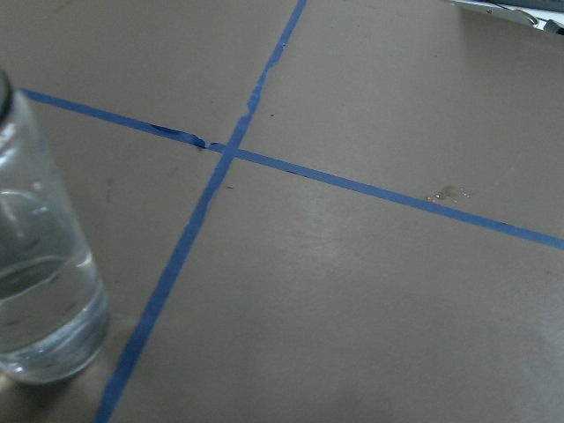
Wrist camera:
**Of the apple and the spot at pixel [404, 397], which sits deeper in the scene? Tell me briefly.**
This image doesn't seem to have an apple in it.

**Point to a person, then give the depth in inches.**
I can't spot any person.

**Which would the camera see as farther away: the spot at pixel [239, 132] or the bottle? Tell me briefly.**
The farther one is the spot at pixel [239, 132].

